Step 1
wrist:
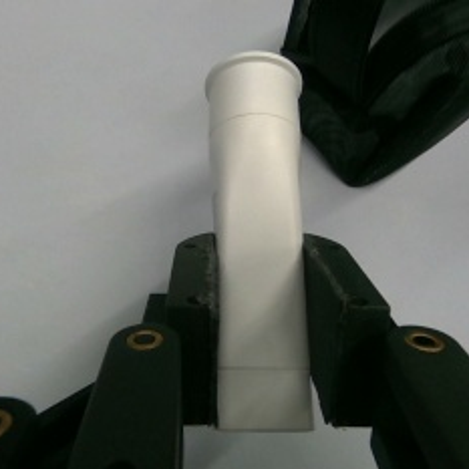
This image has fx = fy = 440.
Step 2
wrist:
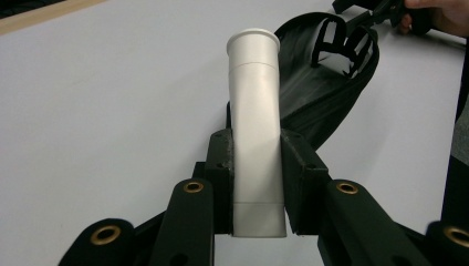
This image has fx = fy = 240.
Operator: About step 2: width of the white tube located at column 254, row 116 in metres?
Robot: Probably around 0.021m.
